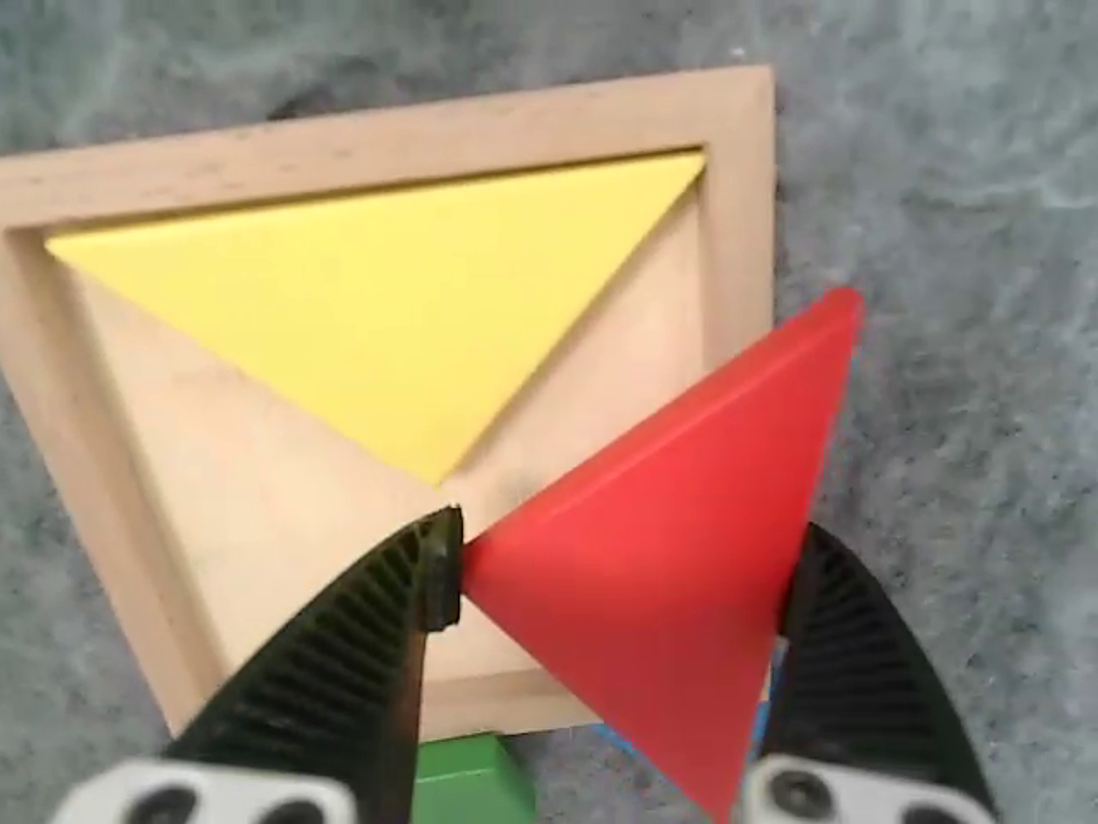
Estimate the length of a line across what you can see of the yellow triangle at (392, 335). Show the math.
Real span ≈ 4.9 cm
Endpoints: (374, 192), (410, 473)
Span in the image = sqrt((410 - 374)^2 + (473 - 192)^2) = 283 px
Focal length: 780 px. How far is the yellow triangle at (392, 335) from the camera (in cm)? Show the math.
Depth = focal length * real span / span in the image = 780 * 4.9 / 283 = 13.5 cm
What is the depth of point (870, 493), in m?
0.165
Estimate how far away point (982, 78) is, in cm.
13.0
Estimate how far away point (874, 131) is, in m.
0.132
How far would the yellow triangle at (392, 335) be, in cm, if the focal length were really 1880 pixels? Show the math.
Depth = focal length * real span / span in the image = 1880 * 4.9 / 283 = 32.6 cm
